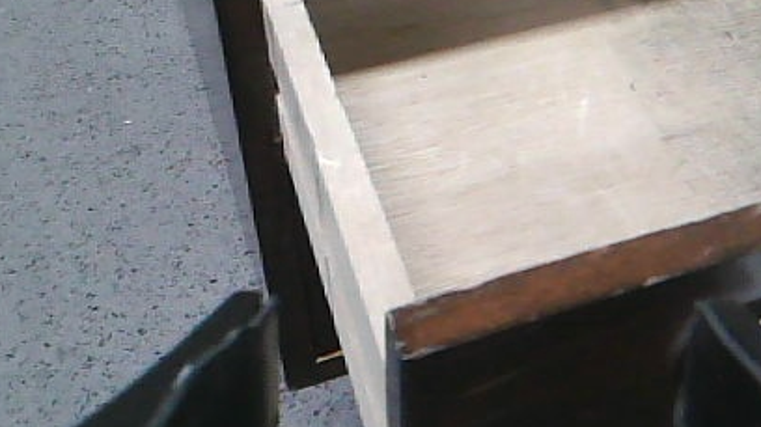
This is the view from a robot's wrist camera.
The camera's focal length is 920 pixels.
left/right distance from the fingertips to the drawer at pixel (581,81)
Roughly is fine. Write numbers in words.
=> Three centimetres to the right.
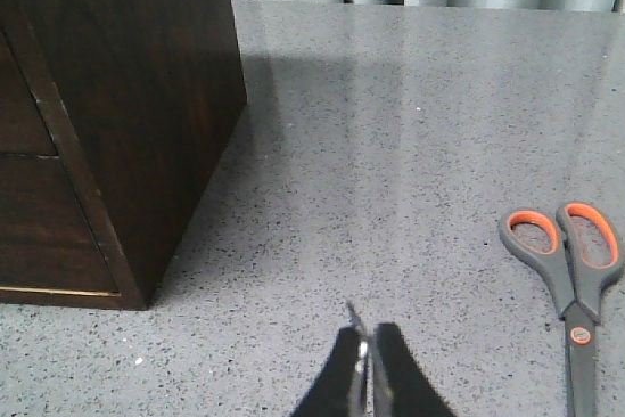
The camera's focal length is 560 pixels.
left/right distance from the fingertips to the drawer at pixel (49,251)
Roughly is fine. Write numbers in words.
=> Seventeen centimetres to the left.
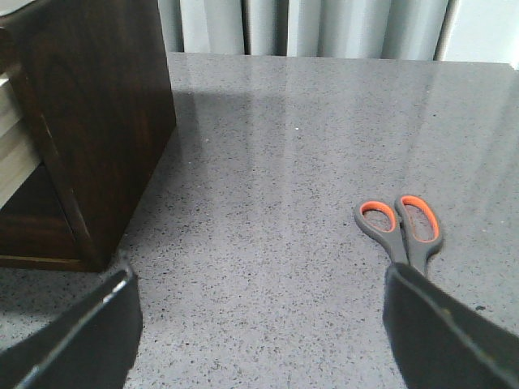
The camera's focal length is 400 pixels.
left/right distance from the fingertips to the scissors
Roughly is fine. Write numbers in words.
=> Thirteen centimetres to the right.
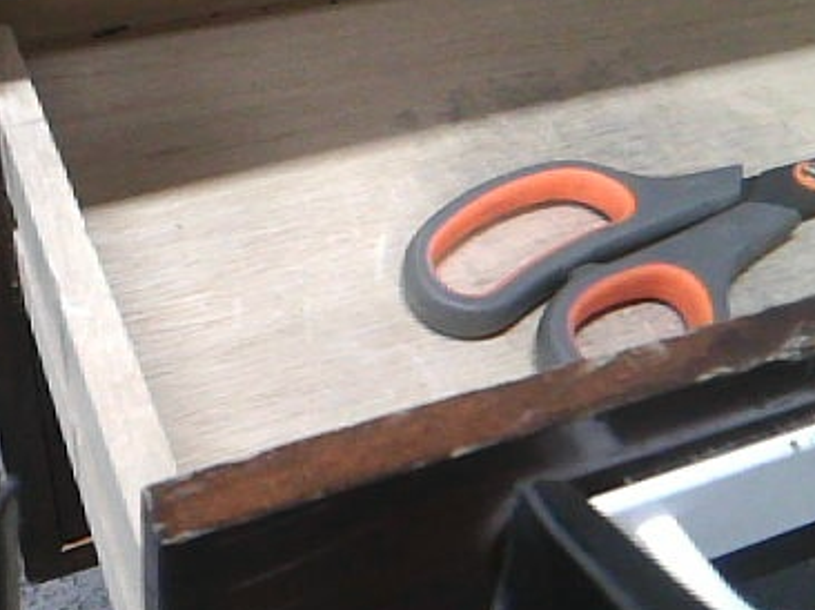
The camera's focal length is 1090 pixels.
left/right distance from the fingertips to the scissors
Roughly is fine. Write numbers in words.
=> Eleven centimetres to the right.
